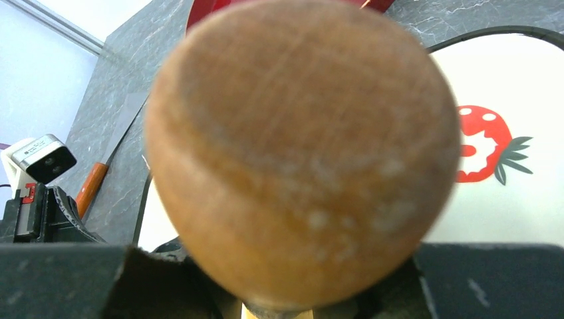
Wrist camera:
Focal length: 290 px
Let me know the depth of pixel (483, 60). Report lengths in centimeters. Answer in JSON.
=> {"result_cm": 16.6}
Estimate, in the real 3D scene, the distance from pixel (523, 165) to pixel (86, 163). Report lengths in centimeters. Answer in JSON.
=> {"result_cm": 57.9}
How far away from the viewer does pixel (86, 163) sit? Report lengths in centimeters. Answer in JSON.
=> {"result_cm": 49.5}
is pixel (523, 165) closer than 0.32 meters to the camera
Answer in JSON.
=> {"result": true}
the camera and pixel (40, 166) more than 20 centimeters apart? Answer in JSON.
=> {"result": true}
